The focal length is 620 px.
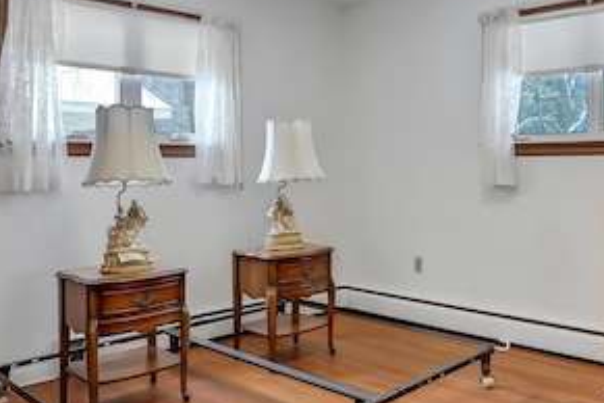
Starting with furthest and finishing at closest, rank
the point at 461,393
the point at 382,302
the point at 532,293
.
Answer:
1. the point at 382,302
2. the point at 532,293
3. the point at 461,393

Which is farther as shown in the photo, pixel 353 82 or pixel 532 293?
pixel 353 82

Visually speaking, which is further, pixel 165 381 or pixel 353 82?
pixel 353 82

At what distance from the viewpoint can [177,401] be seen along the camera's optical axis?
10.3 feet

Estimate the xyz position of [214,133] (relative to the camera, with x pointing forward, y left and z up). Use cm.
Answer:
(409, 54, 44)

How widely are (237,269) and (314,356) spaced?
2.29 ft

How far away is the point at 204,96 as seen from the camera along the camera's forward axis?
4094mm

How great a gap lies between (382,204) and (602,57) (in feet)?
6.32

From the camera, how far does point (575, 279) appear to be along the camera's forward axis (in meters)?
3.50

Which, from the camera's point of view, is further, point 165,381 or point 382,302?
point 382,302

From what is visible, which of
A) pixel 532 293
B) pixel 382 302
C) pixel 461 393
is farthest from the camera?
pixel 382 302

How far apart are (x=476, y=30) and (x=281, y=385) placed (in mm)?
2527

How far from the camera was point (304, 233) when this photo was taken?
4.76 meters

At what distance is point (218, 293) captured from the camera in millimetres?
4234

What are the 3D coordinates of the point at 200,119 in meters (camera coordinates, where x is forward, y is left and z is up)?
(4.12, 0.64, 0.54)

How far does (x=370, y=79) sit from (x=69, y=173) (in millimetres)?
2233

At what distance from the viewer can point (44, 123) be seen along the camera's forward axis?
135 inches

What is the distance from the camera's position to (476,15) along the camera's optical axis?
155 inches

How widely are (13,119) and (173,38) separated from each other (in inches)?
42.3

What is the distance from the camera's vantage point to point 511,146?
374 cm

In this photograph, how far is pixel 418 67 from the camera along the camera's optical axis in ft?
14.2

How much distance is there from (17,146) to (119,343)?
3.97ft

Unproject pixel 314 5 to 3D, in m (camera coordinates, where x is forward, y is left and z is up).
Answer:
(4.73, -0.12, 1.52)
